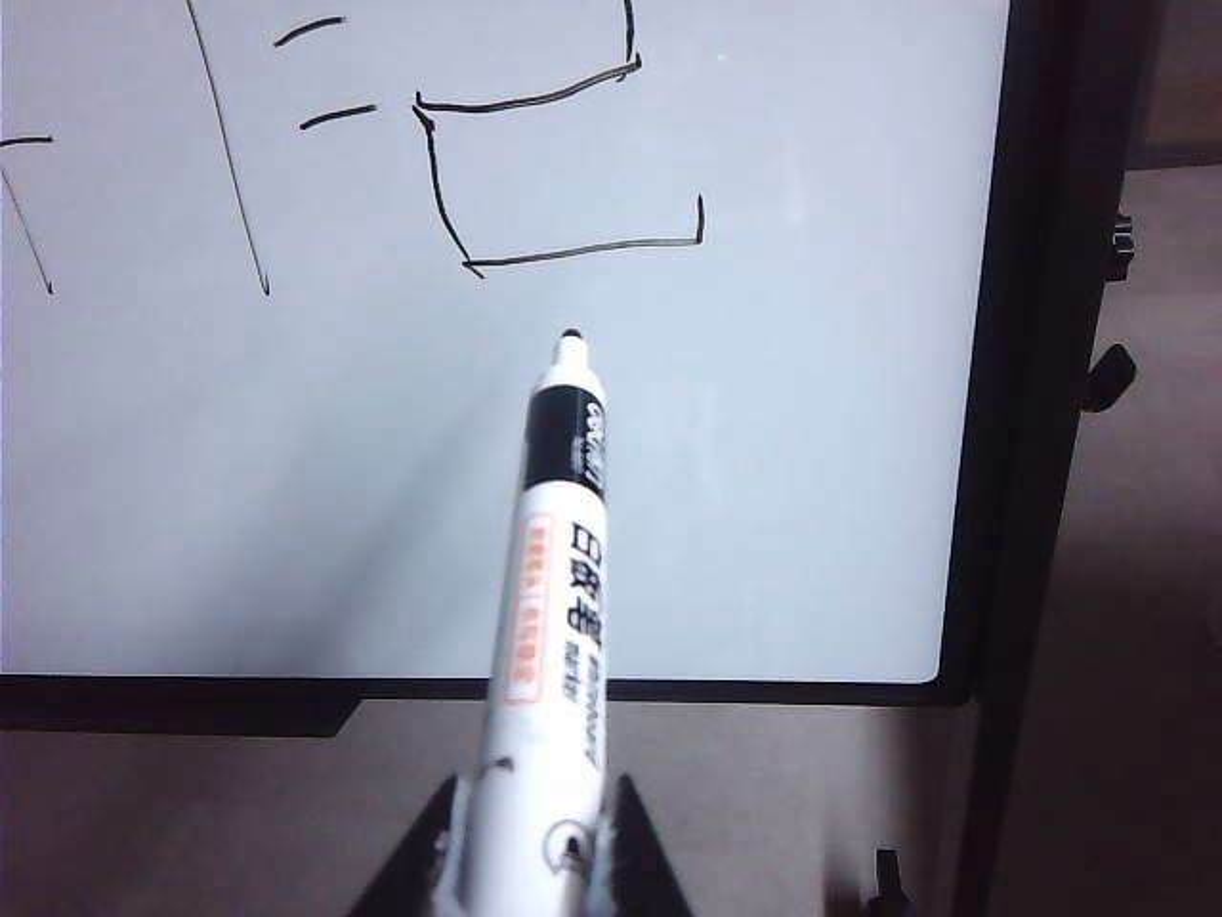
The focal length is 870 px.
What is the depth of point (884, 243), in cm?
31.3
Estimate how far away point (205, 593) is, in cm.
46.1
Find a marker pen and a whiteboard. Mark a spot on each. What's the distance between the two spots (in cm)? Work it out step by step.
Marker pen: at (537, 797), depth ≈ 9.1 cm
Whiteboard: at (260, 482), depth ≈ 41.1 cm
Gap across the image ≈ 16.3 cm
Depth gap = 41.1 - 9.1 = 32.0 cm
Distance = sqrt(gap across the image^2 + depth gap^2) = sqrt(16.3^2 + 32.0^2) = 35.9 cm
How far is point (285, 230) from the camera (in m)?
0.337
